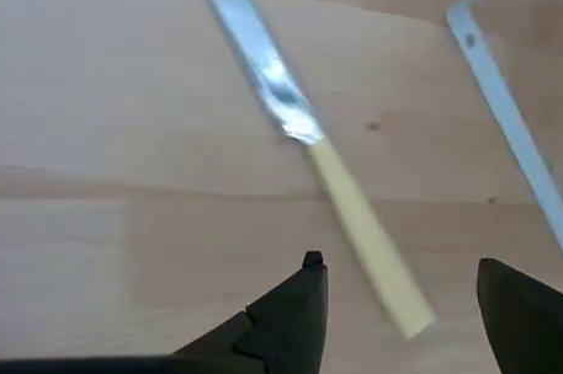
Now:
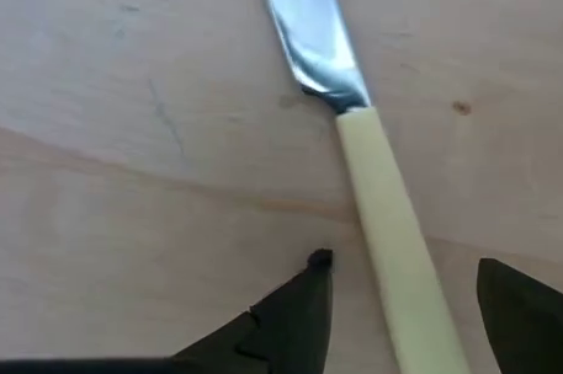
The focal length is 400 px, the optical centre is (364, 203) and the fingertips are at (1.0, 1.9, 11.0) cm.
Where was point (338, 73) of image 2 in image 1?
[304, 123]
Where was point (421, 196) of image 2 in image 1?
[365, 178]
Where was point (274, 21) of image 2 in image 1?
[263, 99]
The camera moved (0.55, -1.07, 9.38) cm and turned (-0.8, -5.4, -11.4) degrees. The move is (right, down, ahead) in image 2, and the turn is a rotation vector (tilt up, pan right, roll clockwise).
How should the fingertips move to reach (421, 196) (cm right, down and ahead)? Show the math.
Same point in image 1: (365, 178)
Lens distortion: small, but there's too little parallax to triangulate reliably
Depth ≈ 10.9 cm
Right of the camera = (x − centre x) × depth ÷ focal length = (421 − 364) × 10.9 ÷ 400 = 1.6 cm
Down from the camera = (y − centre y) × depth ÷ focal length = (196 − 203) × 10.9 ÷ 400 = -0.2 cm
From the fingertips = (right, down, depth) − fingertips = (1.6, -0.2, 10.9) − (1.0, 1.9, 11.0) = (0.6, -2.1, -0.1) cm
Would closing now pinch that exact spot? no
